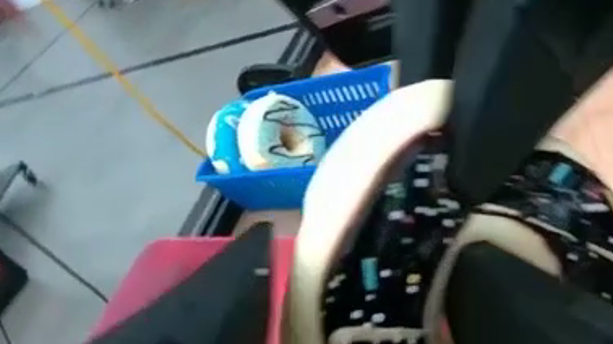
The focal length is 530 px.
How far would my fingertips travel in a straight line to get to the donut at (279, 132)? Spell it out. thirty-one centimetres
